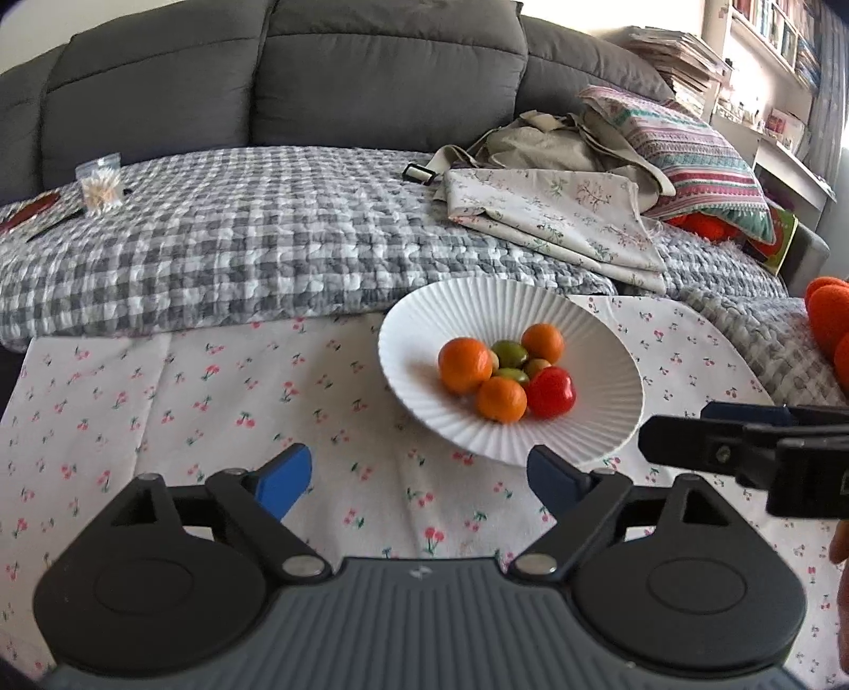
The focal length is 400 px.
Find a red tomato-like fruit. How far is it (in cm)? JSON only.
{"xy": [550, 391], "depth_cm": 27.8}
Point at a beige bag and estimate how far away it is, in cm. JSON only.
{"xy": [541, 144], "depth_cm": 62.5}
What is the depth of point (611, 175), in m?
0.52
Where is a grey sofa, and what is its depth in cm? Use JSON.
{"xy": [372, 69], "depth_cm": 65.6}
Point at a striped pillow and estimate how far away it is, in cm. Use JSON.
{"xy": [690, 144], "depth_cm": 53.1}
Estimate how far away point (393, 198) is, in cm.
47.2
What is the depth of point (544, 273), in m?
0.42
